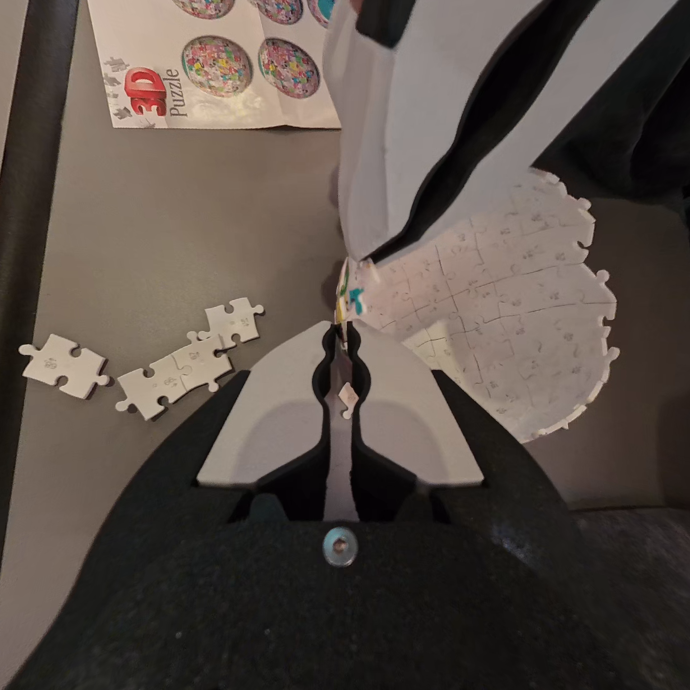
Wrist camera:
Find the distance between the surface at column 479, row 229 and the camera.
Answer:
16.6 cm
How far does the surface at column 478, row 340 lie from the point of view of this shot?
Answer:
19.3 cm
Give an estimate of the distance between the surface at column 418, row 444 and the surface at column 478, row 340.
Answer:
14.4 cm
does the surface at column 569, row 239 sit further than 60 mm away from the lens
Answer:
yes
